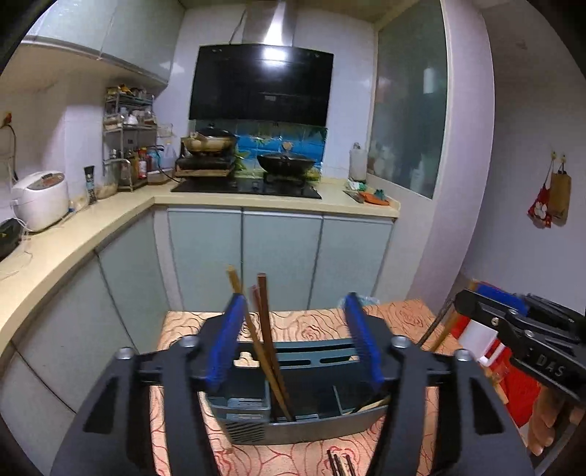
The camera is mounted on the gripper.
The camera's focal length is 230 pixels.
Guess how far the spot at pixel (143,179) is from the lens. Give it in millimetres.
Roughly 1071 mm.

Guess how far the black range hood located at (261,88) is from the lens. Give it in millimetres.
Roughly 1105 mm.

Guess how far the spot at pixel (265,239) is from the lens. Give it in millimetres.
Roughly 1053 mm.

